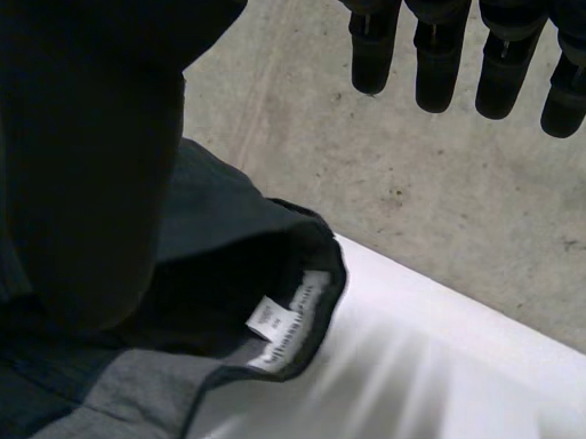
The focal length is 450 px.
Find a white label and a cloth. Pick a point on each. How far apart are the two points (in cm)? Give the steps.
White label: pixel (270, 321), depth ≈ 24.1 cm
Cloth: pixel (95, 409), depth ≈ 17.1 cm
Difference across the image ≈ 6.0 cm
Depth difference = 24.1 - 17.1 = 7.0 cm
Distance = sqrt(difference across the image^2 + depth difference^2) = sqrt(6.0^2 + 7.0^2) = 9.2 cm
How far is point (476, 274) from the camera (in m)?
0.535
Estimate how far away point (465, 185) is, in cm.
51.5
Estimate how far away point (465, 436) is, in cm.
25.9
